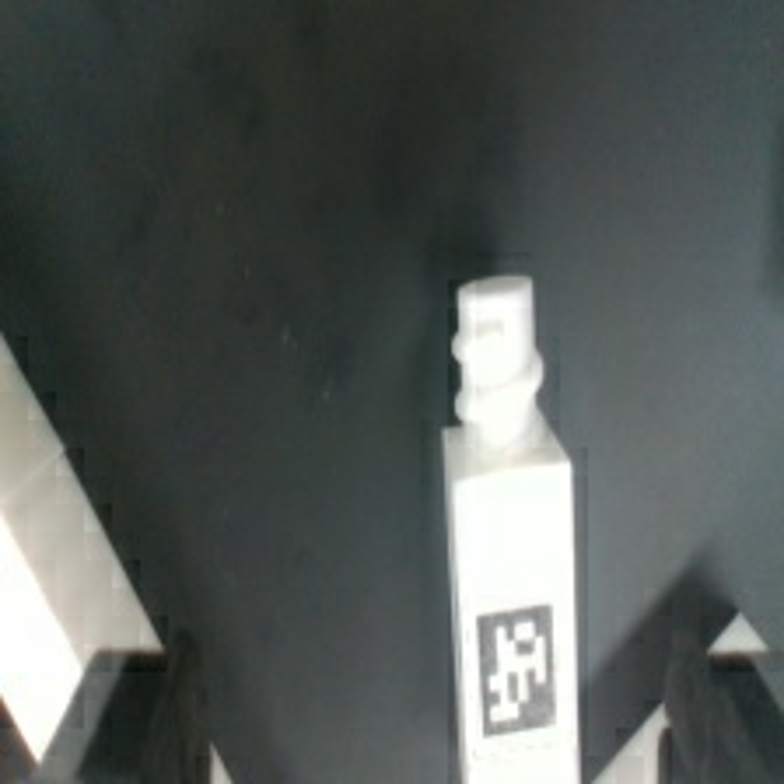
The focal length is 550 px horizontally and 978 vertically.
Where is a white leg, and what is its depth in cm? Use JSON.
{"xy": [512, 561], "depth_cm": 14.4}
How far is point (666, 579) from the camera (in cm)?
17.5
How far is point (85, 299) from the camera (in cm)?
16.3
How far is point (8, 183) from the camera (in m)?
0.159
